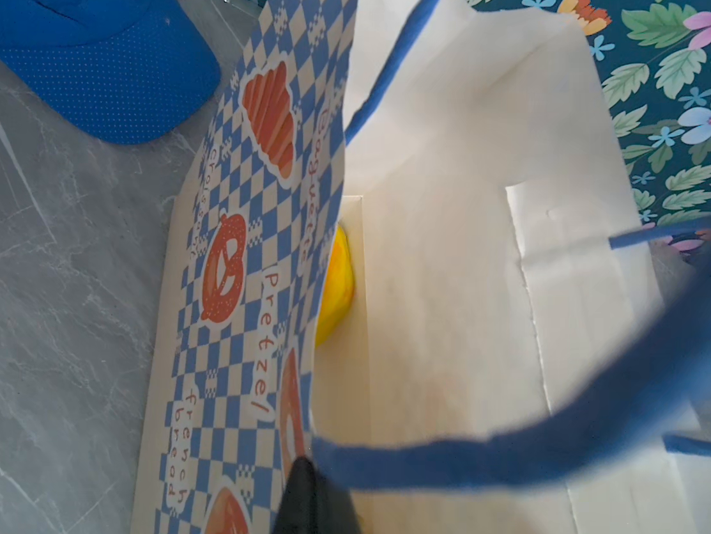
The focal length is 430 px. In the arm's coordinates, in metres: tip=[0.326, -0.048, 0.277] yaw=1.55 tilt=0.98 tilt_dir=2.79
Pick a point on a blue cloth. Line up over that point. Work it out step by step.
Blue cloth: pixel (107, 48)
Going straight down, the gripper lands at: (238, 471)
Gap right in the image ≈ -0.089 m
Gap up in the image ≈ 0.295 m
Image right, in the arm's axes = (cos(yaw), sin(yaw)) = (cos(1.55), sin(1.55)) = (0.021, 1.000)
Image up, in the arm's axes = (-sin(yaw), cos(yaw)) = (-1.000, 0.021)
Move = gap right × image right + gap up × image up = -0.089 × (0.021, 1.000) + 0.295 × (-1.000, 0.021) = (-0.297, -0.083) m
Goal = tip + move = (0.326, -0.048) + (-0.297, -0.083) = (0.029, -0.131) m
Distance to move = √((-0.297)² + (-0.083)²) = 0.308 m
Lined up already (within 0.02 m)? 0.308 ≥ 0.02, so no
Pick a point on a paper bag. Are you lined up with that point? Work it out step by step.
Paper bag: pixel (494, 346)
Going straight down, the gripper lands at: (238, 471)
Gap right in the image ≈ 0.125 m
Gap up in the image ≈ 0.048 m
Image right, in the arm's axes = (cos(yaw), sin(yaw)) = (cos(1.55), sin(1.55)) = (0.021, 1.000)
Image up, in the arm's axes = (-sin(yaw), cos(yaw)) = (-1.000, 0.021)
Move = gap right × image right + gap up × image up = 0.125 × (0.021, 1.000) + 0.048 × (-1.000, 0.021) = (-0.045, 0.126) m
Goal = tip + move = (0.326, -0.048) + (-0.045, 0.126) = (0.281, 0.078) m
Distance to move = √((-0.045)² + 0.126²) = 0.134 m
Lined up (within 0.02 m)? 0.134 ≥ 0.02, so no
